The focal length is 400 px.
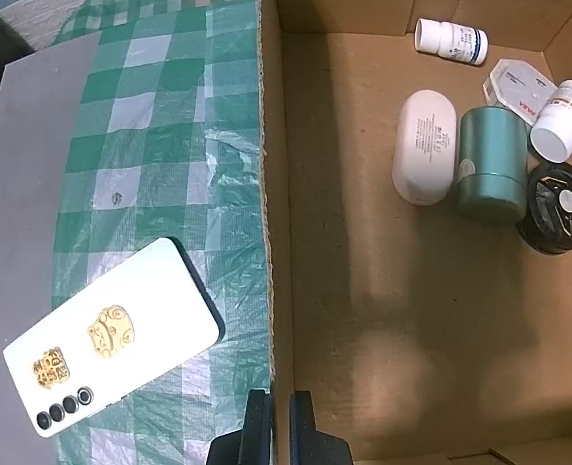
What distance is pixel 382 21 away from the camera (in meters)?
0.26

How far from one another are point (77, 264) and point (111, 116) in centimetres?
11.3

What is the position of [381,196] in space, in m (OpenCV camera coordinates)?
(0.059, -0.023, 0.246)

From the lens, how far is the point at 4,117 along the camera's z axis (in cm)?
28.7

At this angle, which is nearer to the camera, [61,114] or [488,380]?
[488,380]

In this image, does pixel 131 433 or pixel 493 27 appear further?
pixel 493 27

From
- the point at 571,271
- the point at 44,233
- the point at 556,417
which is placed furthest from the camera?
the point at 44,233

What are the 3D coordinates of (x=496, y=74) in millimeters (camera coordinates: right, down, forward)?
(148, -118, 242)

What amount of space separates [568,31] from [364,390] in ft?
1.00

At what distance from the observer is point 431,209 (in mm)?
242

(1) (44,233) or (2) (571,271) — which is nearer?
(2) (571,271)

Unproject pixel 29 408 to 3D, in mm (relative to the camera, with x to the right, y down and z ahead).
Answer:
(-186, 119, 224)

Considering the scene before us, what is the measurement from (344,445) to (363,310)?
0.14 meters

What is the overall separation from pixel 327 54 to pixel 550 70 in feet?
0.61

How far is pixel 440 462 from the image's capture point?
7.63 inches

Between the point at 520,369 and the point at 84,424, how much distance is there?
29.5 cm

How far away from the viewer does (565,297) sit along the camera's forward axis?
22.3 cm

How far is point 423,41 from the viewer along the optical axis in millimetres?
251

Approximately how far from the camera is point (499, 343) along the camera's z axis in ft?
0.72

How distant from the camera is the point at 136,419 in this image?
22.4 cm

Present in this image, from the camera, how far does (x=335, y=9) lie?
0.25 metres

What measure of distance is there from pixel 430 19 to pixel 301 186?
6.38 inches

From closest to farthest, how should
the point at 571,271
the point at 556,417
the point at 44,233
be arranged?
the point at 556,417 → the point at 571,271 → the point at 44,233
